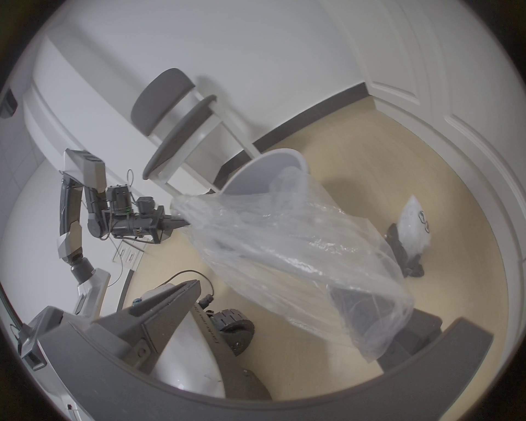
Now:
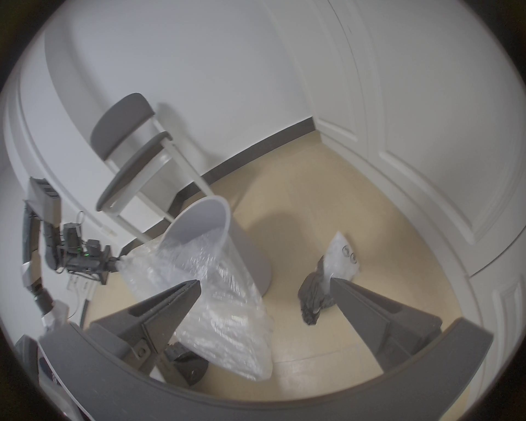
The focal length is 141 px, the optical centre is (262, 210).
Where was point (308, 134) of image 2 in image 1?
[359, 101]
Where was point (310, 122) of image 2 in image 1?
[362, 87]
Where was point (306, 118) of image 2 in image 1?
[358, 83]
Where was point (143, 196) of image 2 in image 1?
[189, 168]
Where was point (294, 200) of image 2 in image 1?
[354, 166]
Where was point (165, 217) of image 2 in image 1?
[211, 188]
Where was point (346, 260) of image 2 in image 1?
[422, 227]
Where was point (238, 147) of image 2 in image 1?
[284, 115]
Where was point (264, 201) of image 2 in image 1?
[319, 168]
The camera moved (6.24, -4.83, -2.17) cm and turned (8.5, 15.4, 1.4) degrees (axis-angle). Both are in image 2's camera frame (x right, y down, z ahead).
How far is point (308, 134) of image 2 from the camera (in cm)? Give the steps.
In image 1: (359, 101)
Lens distortion: too large to triangulate
Depth ≈ 83.2 cm
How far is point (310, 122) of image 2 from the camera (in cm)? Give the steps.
In image 1: (362, 87)
Lens distortion: too large to triangulate
Depth ≈ 78.9 cm
